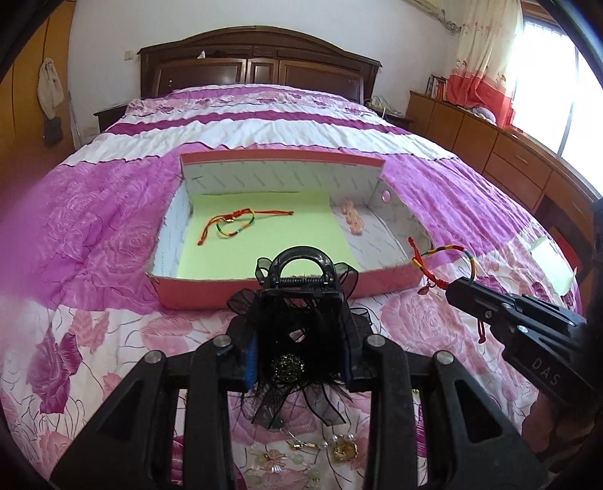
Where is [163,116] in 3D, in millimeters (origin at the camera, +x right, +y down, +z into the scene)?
(-586, -541, 779)

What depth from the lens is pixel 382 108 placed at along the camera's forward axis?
1694 mm

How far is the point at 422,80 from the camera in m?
1.71

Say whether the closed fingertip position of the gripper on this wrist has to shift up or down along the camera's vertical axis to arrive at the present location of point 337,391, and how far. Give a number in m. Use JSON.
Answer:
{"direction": "down", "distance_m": 0.080}

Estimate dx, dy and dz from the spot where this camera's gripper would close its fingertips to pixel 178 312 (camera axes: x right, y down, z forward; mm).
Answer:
(-106, 29, 48)

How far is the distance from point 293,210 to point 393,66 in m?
2.25

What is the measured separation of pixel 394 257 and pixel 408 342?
11.3 cm

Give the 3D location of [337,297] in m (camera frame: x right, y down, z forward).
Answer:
(0.017, 0.025, 0.098)

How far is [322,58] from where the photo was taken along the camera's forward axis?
1.46m

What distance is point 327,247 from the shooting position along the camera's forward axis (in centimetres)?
26.6

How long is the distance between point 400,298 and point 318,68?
1.91 m

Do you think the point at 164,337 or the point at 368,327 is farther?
the point at 164,337

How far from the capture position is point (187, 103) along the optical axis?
979mm

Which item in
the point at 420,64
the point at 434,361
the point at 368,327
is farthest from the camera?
the point at 420,64

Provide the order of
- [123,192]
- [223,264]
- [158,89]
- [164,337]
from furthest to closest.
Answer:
[158,89], [123,192], [223,264], [164,337]

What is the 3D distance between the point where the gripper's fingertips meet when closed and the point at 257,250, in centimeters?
13.1

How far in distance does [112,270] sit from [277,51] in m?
1.92

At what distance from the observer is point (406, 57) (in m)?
1.52

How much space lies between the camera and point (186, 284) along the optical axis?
0.521ft

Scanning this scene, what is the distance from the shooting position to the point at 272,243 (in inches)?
10.37

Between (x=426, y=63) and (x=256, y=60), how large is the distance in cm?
169.5

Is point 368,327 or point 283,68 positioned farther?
point 283,68

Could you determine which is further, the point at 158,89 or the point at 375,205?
the point at 158,89

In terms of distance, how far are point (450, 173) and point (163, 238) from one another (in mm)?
765

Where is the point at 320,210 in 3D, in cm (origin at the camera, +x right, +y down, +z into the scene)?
(3.2, -4.2, 32.0)

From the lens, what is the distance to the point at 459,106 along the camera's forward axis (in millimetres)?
1384

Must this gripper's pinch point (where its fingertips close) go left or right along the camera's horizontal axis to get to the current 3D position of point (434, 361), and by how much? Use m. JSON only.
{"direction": "right", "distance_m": 0.049}
